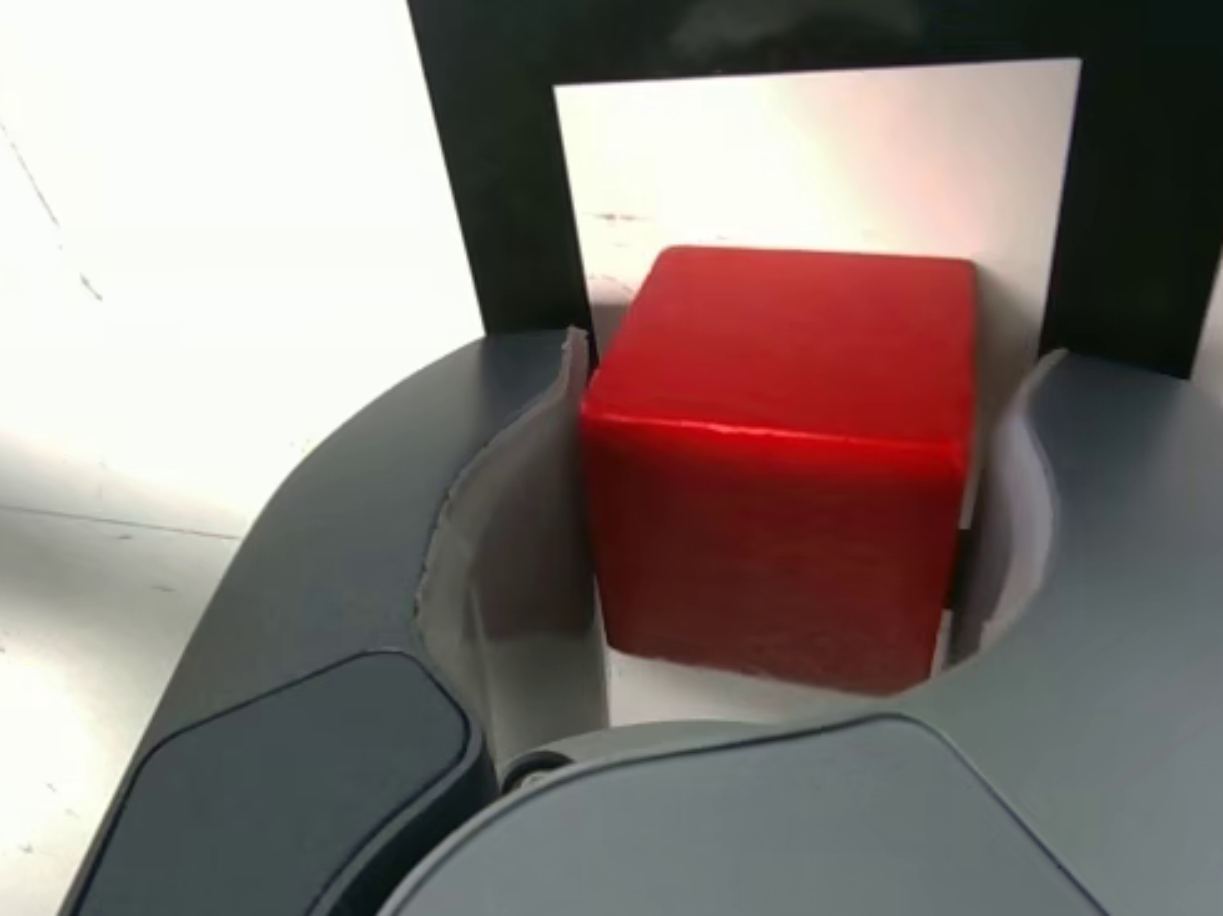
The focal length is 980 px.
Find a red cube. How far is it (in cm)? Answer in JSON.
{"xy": [777, 403], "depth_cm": 10.2}
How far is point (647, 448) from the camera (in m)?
0.104
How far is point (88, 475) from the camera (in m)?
0.212
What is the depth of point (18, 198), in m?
0.167
